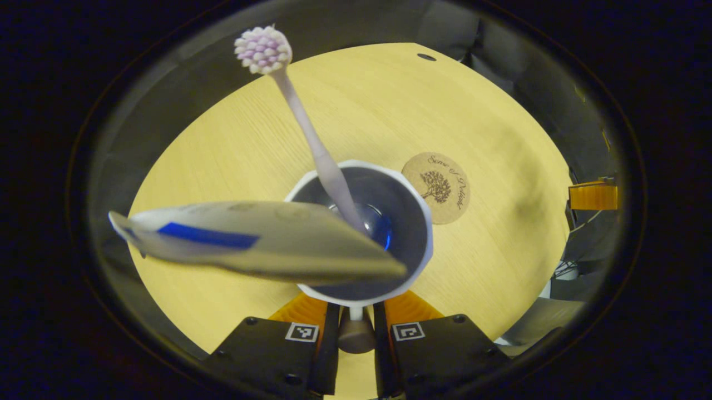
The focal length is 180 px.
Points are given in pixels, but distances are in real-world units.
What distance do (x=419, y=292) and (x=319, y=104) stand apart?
0.324m

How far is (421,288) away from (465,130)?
0.268 m

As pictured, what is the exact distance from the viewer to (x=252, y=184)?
0.202 meters

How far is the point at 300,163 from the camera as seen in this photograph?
0.681 feet

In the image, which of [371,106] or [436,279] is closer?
[436,279]

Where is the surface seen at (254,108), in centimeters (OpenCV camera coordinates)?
(-18.1, -19.0, 23.4)

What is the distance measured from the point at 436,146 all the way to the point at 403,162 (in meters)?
0.060

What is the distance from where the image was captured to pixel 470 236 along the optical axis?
185 mm

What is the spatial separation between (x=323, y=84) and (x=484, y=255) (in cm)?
39.5

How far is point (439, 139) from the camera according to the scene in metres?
0.214

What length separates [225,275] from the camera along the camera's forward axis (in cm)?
17.0

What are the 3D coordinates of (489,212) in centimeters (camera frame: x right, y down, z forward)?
(18.4, 1.6, 19.1)

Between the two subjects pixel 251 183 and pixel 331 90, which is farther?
pixel 331 90

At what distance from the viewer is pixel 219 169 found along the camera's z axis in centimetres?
20.9

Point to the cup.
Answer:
(414,222)

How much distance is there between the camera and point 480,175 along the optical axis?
202 mm

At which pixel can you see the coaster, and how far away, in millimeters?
[436,188], 195 millimeters

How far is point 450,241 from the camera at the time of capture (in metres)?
0.184

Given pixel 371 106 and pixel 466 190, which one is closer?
pixel 466 190

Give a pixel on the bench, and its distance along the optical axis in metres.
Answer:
[233,144], 0.219 metres
